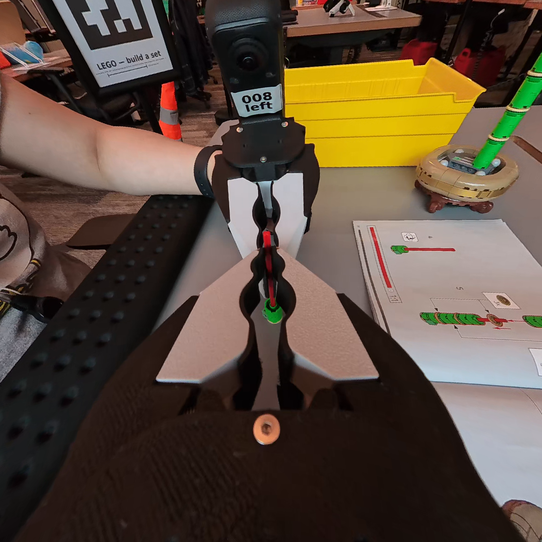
How much farther than the green bamboo stalk located at (490,152) is the yellow bin located at (375,117) from the camera? Give it in m. Round it.
=> 0.08 m
How distant is point (450,179) from the green bamboo stalk located at (490,152)? Give it in m. Round it.
=> 0.04 m
In this picture, how far from the camera is point (128,149)? Give it in m. Round it.
=> 0.31 m
Find the depth of point (450,179). Give it in m. Round it.
=> 0.26 m
So how far away from us is point (277,226) in this picture? Give it in m. Round it.
=> 0.17 m
